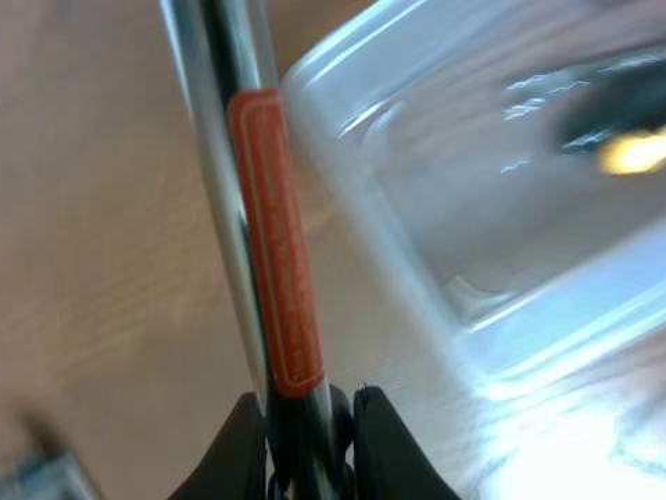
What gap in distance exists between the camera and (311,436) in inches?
2.76

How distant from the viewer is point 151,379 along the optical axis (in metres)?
0.33

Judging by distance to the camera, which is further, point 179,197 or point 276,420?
point 179,197

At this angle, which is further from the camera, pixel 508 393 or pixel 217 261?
pixel 217 261

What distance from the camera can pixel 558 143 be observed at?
0.29m

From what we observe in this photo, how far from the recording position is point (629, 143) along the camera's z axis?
281 mm

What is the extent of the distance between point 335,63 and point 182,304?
0.20 metres

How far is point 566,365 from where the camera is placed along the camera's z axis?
11.33 inches

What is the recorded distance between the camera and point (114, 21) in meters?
0.33

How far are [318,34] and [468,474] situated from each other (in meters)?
0.31

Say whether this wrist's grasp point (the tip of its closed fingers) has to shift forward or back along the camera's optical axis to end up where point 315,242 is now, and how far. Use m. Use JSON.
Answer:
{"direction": "forward", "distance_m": 0.216}

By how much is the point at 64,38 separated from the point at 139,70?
69 millimetres

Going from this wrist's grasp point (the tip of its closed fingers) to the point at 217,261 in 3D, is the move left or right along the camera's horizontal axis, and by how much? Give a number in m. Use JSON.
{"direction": "left", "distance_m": 0.080}

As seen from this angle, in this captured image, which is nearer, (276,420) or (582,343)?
(276,420)

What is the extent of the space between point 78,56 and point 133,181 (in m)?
0.11

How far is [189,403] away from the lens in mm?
324

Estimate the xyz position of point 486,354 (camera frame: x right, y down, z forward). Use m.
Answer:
(0.100, 0.068, 0.295)

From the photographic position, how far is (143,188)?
12.94 inches

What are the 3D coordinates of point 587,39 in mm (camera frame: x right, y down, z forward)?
(160, -133, 284)

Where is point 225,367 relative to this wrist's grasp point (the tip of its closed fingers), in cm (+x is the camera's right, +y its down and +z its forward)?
(-7.5, 5.0, 22.5)

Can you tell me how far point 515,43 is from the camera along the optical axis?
0.952ft

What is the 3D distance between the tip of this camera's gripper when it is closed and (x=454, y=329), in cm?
21.9

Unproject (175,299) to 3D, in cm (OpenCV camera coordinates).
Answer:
(-11.5, 3.6, 32.6)

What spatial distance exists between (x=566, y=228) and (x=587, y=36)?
0.398 feet

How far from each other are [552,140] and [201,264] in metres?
0.25
